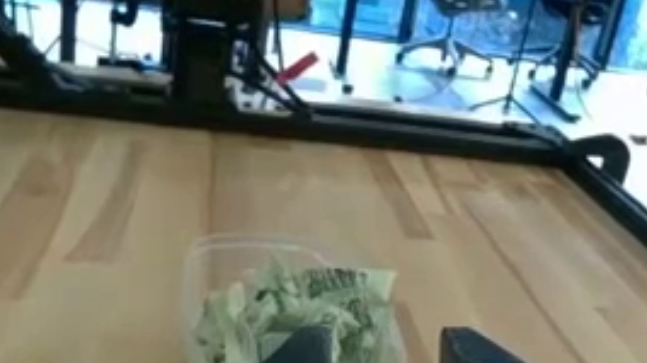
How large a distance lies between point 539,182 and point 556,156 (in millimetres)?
58

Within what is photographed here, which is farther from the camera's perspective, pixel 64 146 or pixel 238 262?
pixel 64 146

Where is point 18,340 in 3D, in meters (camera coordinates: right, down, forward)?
(-0.149, 0.078, 0.383)

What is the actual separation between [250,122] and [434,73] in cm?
343.7

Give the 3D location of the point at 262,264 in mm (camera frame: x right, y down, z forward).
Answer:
(-33, 46, 430)

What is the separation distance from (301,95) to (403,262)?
0.335 meters

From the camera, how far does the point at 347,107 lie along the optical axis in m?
0.802

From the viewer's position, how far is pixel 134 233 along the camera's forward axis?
513 millimetres

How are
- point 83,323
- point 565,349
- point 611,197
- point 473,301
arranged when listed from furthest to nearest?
point 611,197, point 473,301, point 565,349, point 83,323

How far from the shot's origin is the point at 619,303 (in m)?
0.524

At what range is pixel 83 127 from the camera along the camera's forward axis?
2.258 ft

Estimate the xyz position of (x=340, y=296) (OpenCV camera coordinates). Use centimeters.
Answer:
(0.8, 5.5, 37.3)

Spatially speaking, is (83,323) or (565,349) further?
(565,349)

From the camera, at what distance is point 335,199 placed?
0.624 m

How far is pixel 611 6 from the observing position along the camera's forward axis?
4322mm

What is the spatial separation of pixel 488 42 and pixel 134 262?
3.894 m

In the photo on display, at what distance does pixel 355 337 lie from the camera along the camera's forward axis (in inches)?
13.58

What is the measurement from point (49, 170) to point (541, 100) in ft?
12.431

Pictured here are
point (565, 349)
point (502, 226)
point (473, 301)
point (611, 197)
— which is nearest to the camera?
point (565, 349)

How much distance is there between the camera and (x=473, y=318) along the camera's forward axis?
0.475m

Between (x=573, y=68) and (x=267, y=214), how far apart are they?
4.191 meters

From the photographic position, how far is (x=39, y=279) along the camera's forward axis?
439 mm

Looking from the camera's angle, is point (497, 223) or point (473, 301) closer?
point (473, 301)
